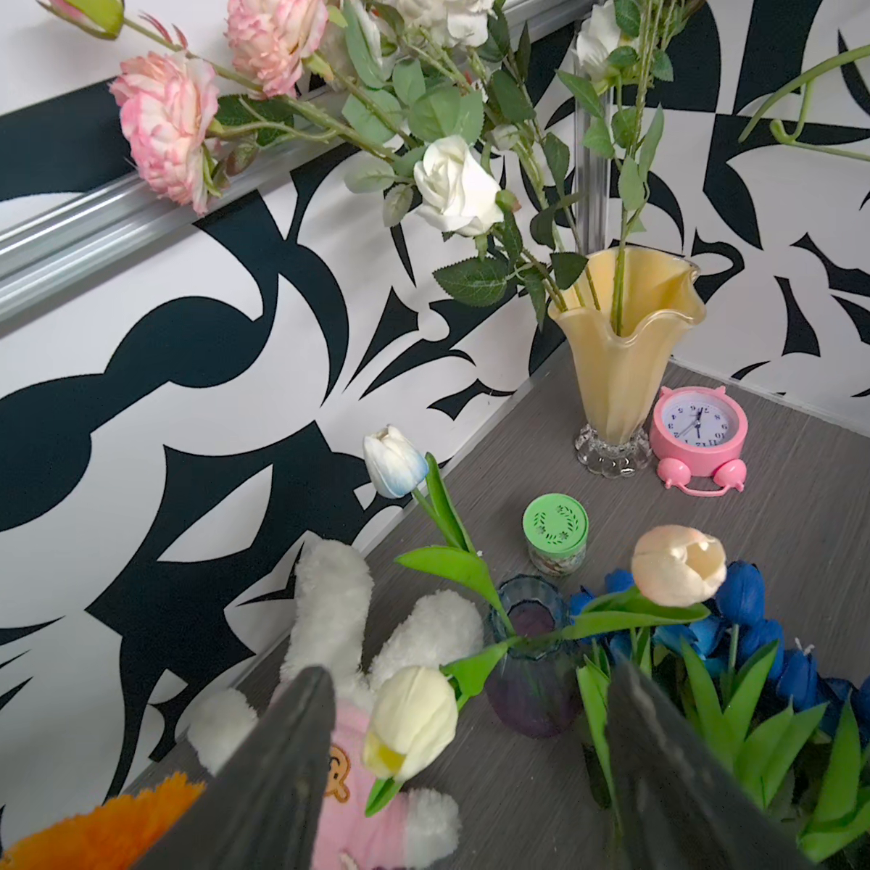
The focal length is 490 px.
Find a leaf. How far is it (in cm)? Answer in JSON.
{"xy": [473, 279], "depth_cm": 34.3}
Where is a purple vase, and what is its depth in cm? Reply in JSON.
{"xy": [531, 684], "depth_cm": 36.2}
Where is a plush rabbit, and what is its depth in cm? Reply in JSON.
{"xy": [406, 835], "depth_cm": 35.7}
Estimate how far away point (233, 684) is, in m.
0.514
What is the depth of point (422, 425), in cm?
61.4
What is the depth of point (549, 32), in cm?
49.6
